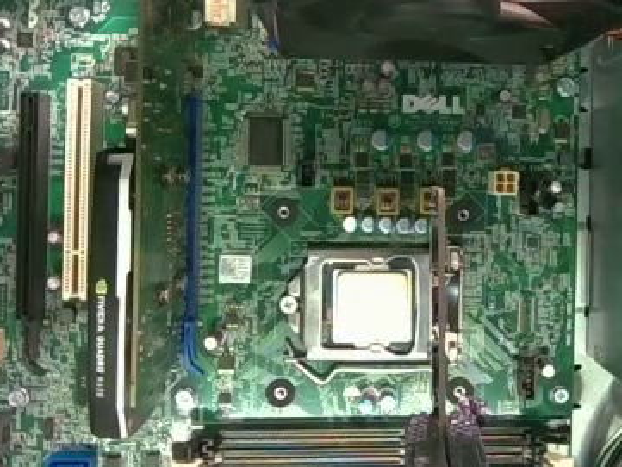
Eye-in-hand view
<question>Point to the processor socket.</question>
<answer><373, 312></answer>
<question>Give the pixel coordinates of the graphics card.</question>
<answer><126, 252></answer>
<question>Do you have the motherboard in sight?</question>
<answer>yep</answer>
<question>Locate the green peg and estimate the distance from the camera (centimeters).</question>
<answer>not in frame</answer>
